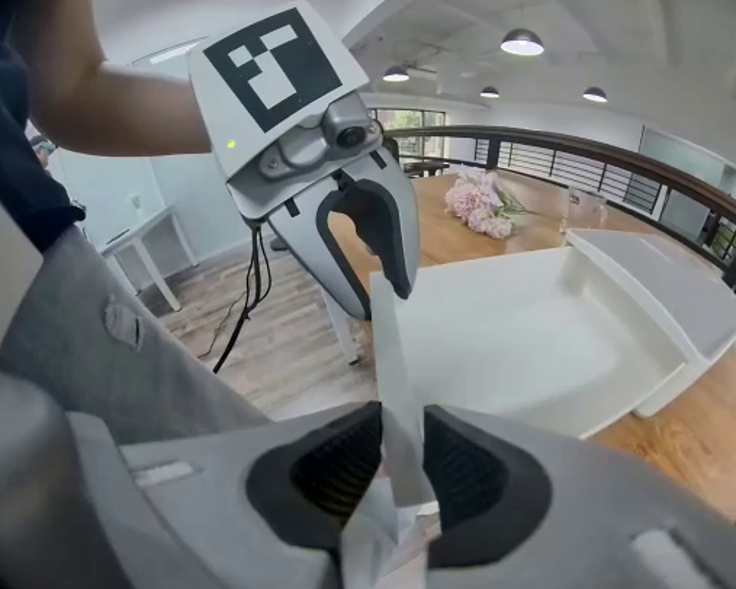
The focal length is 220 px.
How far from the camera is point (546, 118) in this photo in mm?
3232

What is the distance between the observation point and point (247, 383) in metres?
1.104

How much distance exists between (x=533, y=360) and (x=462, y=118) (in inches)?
284.88

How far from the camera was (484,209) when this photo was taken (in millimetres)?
346

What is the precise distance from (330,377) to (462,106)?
7.129 metres

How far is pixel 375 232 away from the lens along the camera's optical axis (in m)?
0.178

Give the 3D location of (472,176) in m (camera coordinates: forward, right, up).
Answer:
(0.362, 0.195, 0.231)

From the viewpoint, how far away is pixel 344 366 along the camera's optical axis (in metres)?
1.119

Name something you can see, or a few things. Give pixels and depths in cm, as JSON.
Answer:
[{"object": "panel", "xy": [394, 366], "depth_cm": 13.0}]

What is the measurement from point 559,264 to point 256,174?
0.291 metres

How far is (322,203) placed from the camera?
0.443 feet

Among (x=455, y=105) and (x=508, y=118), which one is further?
(x=455, y=105)

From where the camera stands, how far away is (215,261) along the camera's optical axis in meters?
2.404

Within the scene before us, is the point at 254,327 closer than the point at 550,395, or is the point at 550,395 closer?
the point at 550,395

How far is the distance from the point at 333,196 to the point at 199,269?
298.6cm

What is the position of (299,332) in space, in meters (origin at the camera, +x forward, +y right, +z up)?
(1.347, -0.426, -0.237)

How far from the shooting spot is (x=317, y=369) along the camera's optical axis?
1.129 m

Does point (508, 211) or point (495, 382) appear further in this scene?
point (508, 211)
